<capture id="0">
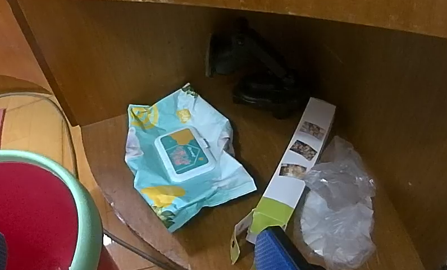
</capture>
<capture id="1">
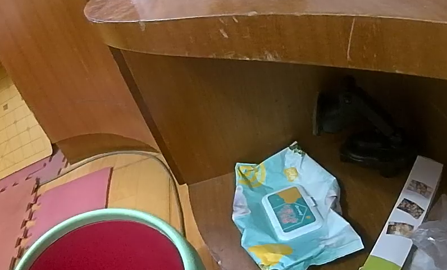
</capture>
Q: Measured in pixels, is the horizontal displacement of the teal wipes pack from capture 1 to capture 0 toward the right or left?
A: left
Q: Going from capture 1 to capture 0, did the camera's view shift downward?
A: yes
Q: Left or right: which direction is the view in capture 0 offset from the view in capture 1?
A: right
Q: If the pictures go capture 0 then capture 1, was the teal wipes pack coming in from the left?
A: yes
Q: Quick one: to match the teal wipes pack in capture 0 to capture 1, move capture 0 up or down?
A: down
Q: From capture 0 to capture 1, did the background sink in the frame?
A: yes
